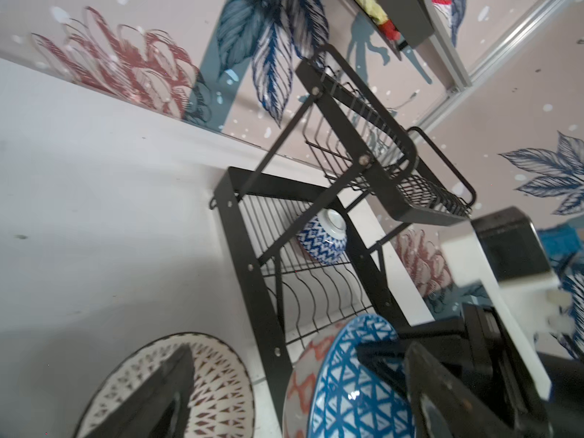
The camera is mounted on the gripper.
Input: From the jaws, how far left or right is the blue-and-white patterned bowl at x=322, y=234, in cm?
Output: right by 4.5 centimeters
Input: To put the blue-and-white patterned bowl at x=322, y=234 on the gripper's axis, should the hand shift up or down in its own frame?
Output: down
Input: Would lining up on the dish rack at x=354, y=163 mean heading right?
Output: yep
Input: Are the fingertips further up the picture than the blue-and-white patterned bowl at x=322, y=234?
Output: nope
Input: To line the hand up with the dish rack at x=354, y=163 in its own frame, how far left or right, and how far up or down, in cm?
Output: right by 5.0 centimeters, up by 2.7 centimeters
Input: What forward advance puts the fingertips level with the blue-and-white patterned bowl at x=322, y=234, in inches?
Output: 12.5 inches
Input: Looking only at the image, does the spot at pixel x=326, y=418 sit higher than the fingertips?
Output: nope
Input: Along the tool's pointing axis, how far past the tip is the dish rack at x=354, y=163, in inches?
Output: 6.0 inches
